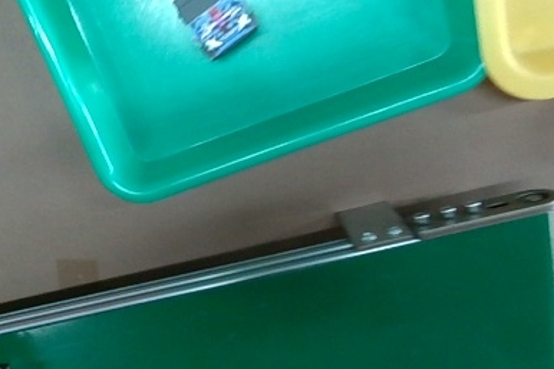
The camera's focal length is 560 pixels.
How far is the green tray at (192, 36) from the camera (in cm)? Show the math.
Actual size ≈ 25.3 cm
Endpoints: (36, 36), (475, 36)
Apparent size = 475 - 36 = 439 px
Depth = focal length * actual size / apparent size = 560 * 25.3 / 439 = 32.3 cm
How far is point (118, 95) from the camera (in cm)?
35.3
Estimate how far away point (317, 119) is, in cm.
34.0
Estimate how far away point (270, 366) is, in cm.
33.5
